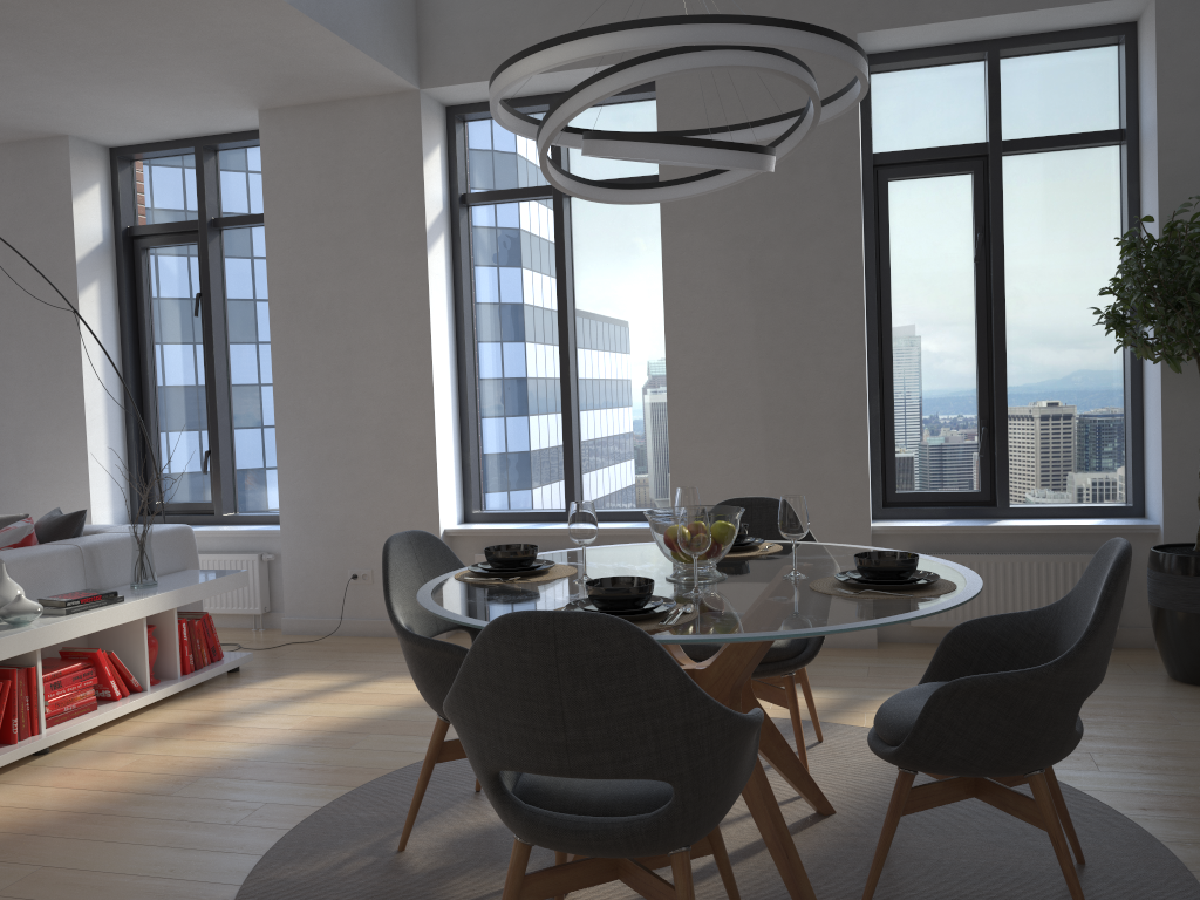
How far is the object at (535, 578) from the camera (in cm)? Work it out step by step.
Endpoints: (454, 577), (577, 572)
Actual span ≈ 36.1 cm
Apparent span = √((577 − 454)² + (577 − 572)²) = 123 px
Focal length ≈ 1040 px
Distance from the camera = focal length × actual span / apparent span = 1040 × 36.1 / 123 = 305.2 cm
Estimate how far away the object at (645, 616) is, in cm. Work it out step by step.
Endpoints: (561, 610), (687, 610)
Actual span ≈ 28.7 cm
Apparent span = 687 − 561 = 126 px
Distance from the camera = focal length × actual span / apparent span = 1040 × 28.7 / 126 = 236.9 cm
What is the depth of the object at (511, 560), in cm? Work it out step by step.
Endpoints: (470, 570), (552, 561)
Actual span ≈ 24.1 cm
Apparent span = √((552 − 470)² + (570 − 561)²) = 82 px
Distance from the camera = focal length × actual span / apparent span = 1040 × 24.1 / 82 = 305.7 cm
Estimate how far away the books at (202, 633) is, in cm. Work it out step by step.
Endpoints: (192, 611), (212, 663)
Actual span ≈ 27.1 cm
Apparent span = √((212 − 192)² + (663 − 611)²) = 56 px
Distance from the camera = focal length × actual span / apparent span = 1040 × 27.1 / 56 = 503.3 cm
